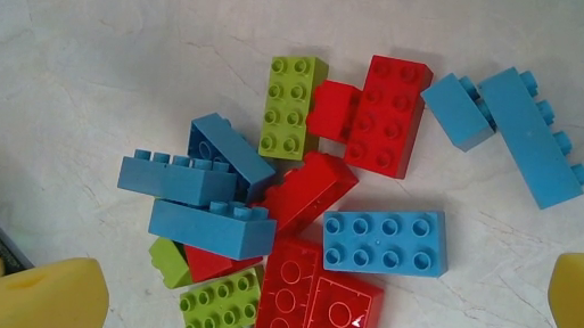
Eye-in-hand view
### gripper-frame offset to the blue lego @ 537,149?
95mm to the right / 30mm down / 102mm forward

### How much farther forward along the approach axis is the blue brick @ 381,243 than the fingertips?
around 111mm

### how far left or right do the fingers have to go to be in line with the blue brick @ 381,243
31mm to the right

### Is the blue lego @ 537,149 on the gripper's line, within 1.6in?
no

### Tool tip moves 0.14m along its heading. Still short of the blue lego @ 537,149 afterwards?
no

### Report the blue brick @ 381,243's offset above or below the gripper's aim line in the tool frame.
92mm down

